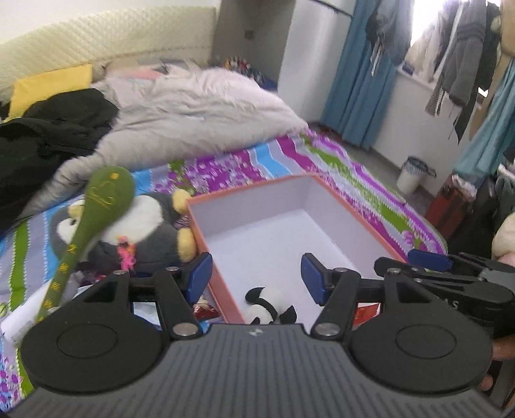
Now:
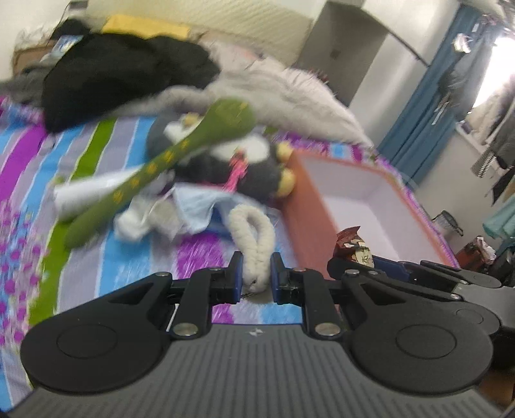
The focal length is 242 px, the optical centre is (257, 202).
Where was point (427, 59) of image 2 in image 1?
[348, 9]
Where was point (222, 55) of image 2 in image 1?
[118, 90]
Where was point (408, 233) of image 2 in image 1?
[356, 240]
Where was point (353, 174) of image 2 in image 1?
[273, 191]
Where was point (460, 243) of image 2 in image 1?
[435, 185]
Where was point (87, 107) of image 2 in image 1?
[0, 221]
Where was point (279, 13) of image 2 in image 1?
[178, 15]
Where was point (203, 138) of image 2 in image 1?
[88, 233]
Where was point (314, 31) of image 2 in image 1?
[221, 18]
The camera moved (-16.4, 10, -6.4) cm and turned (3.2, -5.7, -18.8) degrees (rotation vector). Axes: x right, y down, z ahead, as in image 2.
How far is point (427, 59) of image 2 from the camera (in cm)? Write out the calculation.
In image 1: (348, 9)
Lens distortion: too large to triangulate
Depth by eye: about 159.7 cm
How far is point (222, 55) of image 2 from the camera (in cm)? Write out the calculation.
In image 1: (118, 90)
Lens distortion: too large to triangulate
Depth by eye: about 95.1 cm
